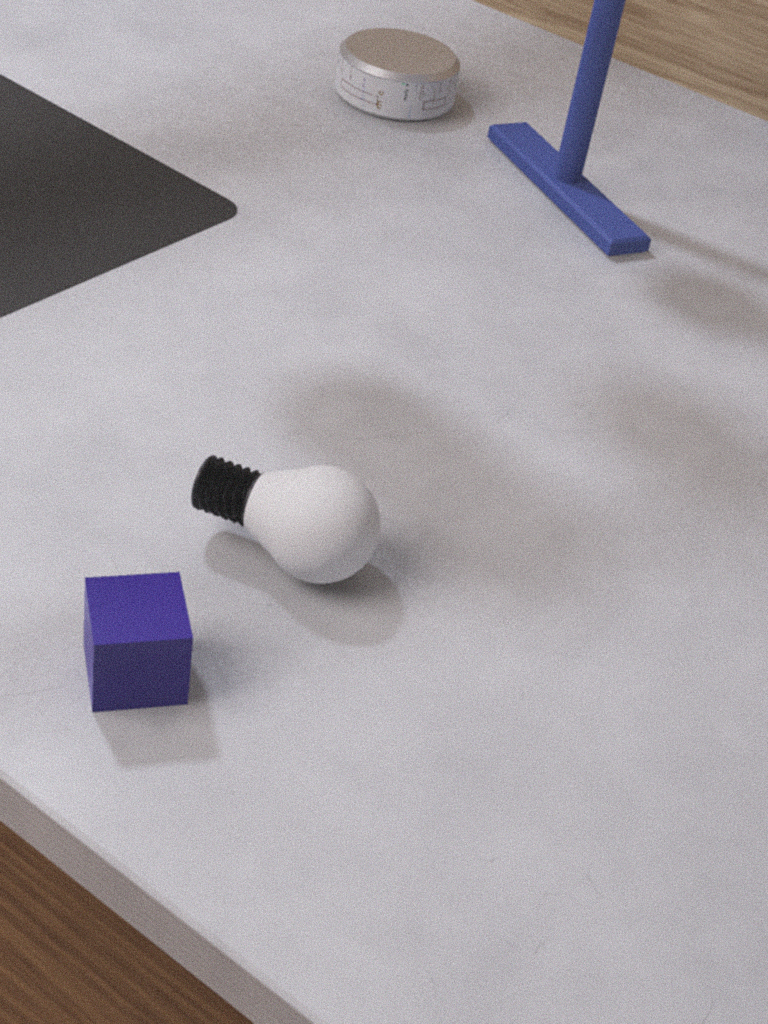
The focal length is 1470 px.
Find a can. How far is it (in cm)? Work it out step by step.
Location: (397, 75)
Edges: (337, 67), (457, 83)
Size in the image = sqrt((457 - 337)^2 + (83 - 67)^2) = 121 px
Real size ≈ 8.3 cm
Depth = focal length * real size / size in the image = 1470 * 8.3 / 121 = 100.8 cm
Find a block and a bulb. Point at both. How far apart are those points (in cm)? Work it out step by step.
Block: pixel (137, 641), depth ≈ 55.0 cm
Bulb: pixel (296, 515), depth ≈ 61.2 cm
Difference in the image plane ≈ 7.3 cm
Depth difference = 61.2 - 55.0 = 6.2 cm
Total distance = sqrt(difference in the image plane^2 + depth difference^2) = sqrt(7.3^2 + 6.2^2) = 9.6 cm
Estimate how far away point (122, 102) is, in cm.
97.6
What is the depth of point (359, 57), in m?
1.001
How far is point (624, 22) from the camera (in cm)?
113.9
